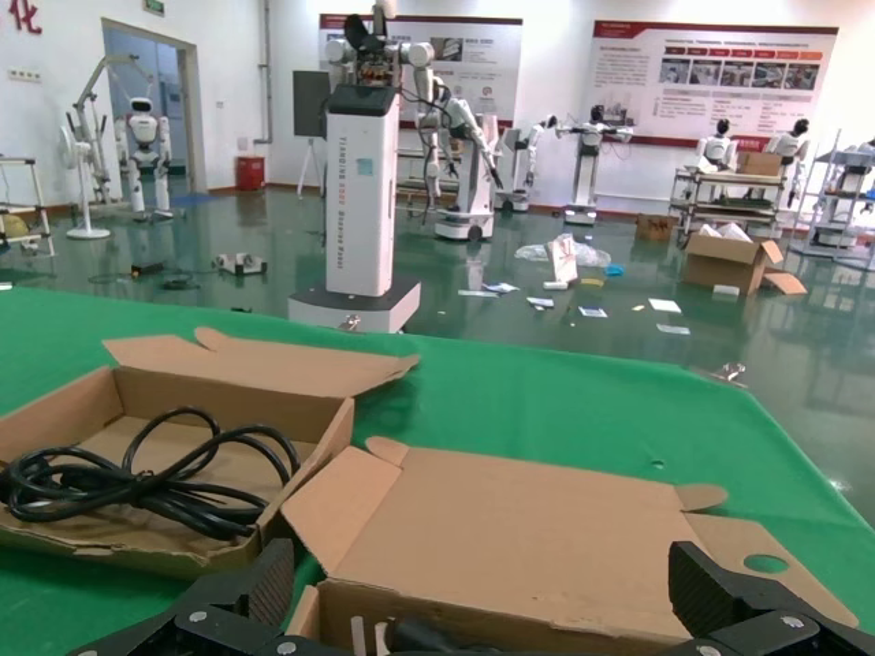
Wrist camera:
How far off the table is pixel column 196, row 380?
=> About 1.9 inches
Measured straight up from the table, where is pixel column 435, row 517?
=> About 1.1 inches
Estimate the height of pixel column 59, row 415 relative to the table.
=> About 1.4 inches
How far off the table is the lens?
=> About 10.9 inches
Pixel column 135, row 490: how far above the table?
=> About 1.2 inches
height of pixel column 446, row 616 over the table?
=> About 1.7 inches
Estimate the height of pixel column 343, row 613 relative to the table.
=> About 1.4 inches
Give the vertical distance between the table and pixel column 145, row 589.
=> About 0.0 inches
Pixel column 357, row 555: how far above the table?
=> About 1.8 inches
